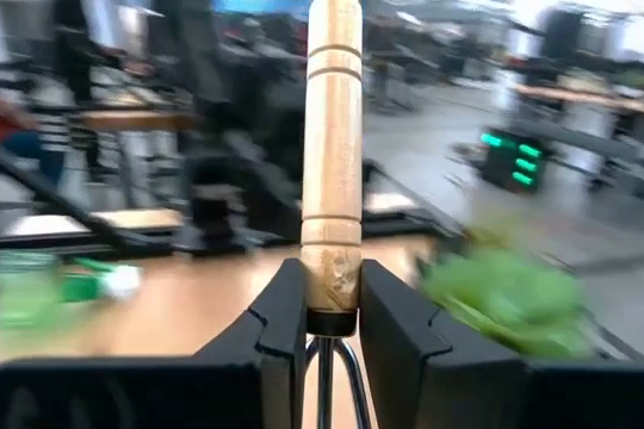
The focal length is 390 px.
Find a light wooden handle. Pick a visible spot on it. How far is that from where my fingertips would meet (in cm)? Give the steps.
Where the fingertips would meet: pixel (335, 280), depth ≈ 10.9 cm
Light wooden handle: pixel (332, 194), depth ≈ 10.1 cm
Ahead = object depth - fingertip depth = 10.1 - 10.9 = -0.8 cm
Right of the fingertips ≈ -0.2 cm
Down from the fingertips ≈ -2.4 cm
Straight-line distance = sqrt(ahead^2 + right^2 + down^2) = sqrt((-0.8)^2 + (-0.2)^2 + (-2.4)^2) = 2.5 cm
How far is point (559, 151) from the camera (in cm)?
329.2
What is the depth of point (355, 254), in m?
0.102
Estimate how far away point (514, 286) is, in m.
0.255
